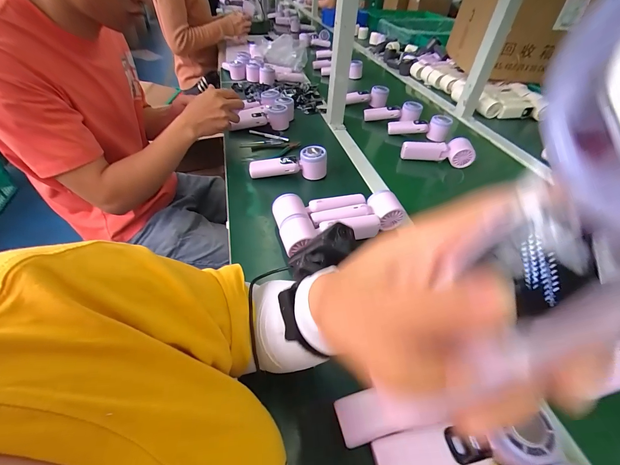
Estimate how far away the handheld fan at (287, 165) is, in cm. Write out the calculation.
Edge pixels: (249, 163), (326, 163)
Physical size: about 17.2 cm
Size in pixels = 326 - 249 = 77 px
Focal length: about 280 px
Distance from the camera = focal length * physical size / size in pixels = 280 * 17.2 / 77 = 62.5 cm
